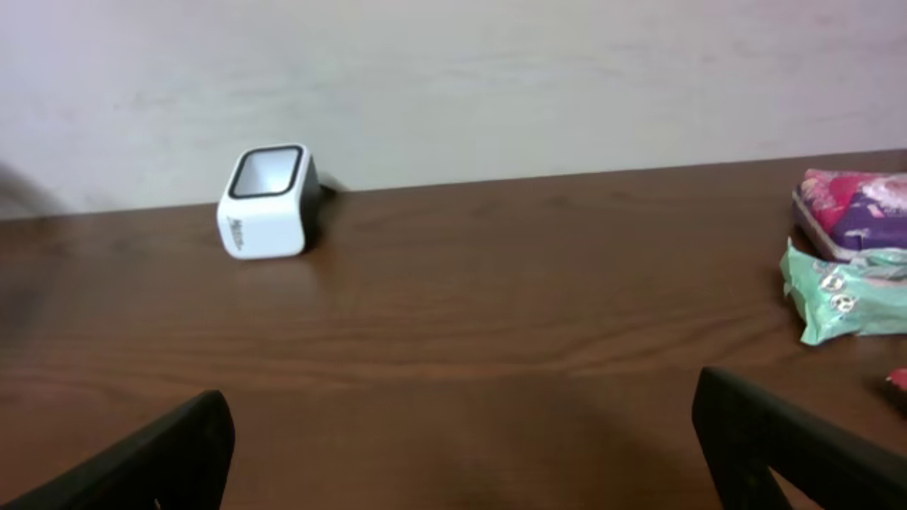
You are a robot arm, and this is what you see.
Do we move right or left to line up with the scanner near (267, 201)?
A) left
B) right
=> A
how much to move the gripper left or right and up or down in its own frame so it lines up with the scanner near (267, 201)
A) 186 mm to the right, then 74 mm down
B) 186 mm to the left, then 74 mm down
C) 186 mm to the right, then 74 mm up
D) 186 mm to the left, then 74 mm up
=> B
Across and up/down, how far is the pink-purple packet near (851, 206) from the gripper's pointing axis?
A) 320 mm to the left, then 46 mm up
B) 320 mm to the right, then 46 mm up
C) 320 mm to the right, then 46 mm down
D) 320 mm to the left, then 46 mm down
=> C
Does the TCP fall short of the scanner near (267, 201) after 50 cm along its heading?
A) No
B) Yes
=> A
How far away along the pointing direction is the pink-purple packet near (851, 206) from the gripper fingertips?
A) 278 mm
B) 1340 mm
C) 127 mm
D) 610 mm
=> A
